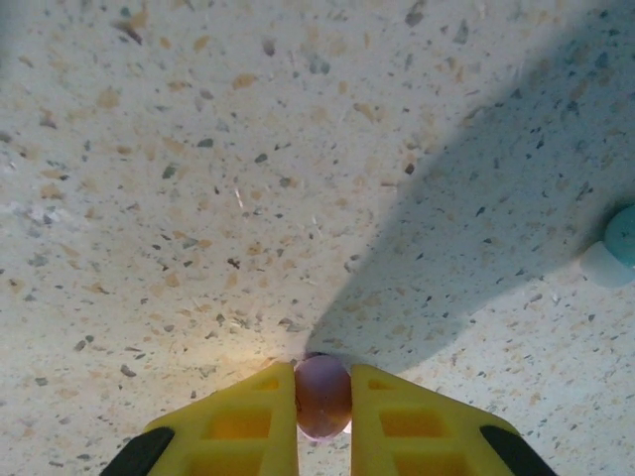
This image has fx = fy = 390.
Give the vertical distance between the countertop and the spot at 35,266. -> Approx. 0 millimeters
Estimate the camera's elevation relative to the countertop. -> Approx. 70 millimeters
